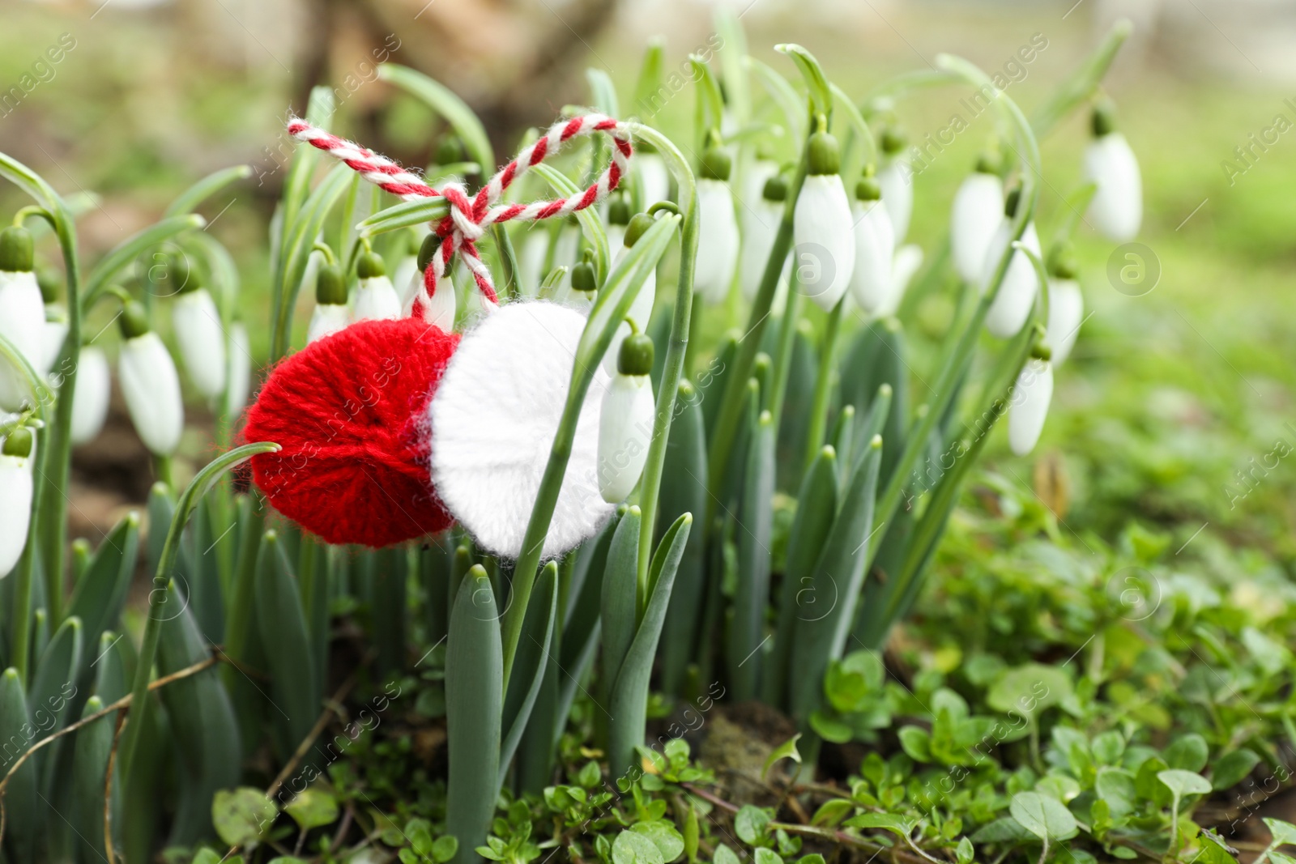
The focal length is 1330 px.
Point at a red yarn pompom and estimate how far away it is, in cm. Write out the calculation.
Pixel: (355, 432)
Endpoints: (330, 540), (379, 320)
Apparent size = sqrt((379 - 330)^2 + (540 - 320)^2) = 225 px
Physical size ≈ 4.1 cm
Distance = focal length * physical size / apparent size = 1330 * 4.1 / 225 = 24.2 cm
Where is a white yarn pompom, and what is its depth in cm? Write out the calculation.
Pixel: (516, 427)
Endpoints: (516, 304), (516, 555)
Apparent size = 555 - 304 = 251 px
Physical size ≈ 4.5 cm
Distance = focal length * physical size / apparent size = 1330 * 4.5 / 251 = 23.8 cm
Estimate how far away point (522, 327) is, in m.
0.236
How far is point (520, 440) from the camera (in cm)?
24.1
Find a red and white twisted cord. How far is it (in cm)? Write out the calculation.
Pixel: (485, 200)
Endpoints: (288, 132), (620, 181)
Apparent size = sqrt((620 - 288)^2 + (181 - 132)^2) = 336 px
Physical size ≈ 6.2 cm
Distance = focal length * physical size / apparent size = 1330 * 6.2 / 336 = 24.5 cm
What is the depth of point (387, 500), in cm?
24.5
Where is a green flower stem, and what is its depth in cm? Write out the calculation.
Pixel: (677, 336)
Endpoints: (641, 585), (680, 153)
Apparent size = sqrt((680 - 641)^2 + (585 - 153)^2) = 434 px
Physical size ≈ 7.9 cm
Distance = focal length * physical size / apparent size = 1330 * 7.9 / 434 = 24.2 cm
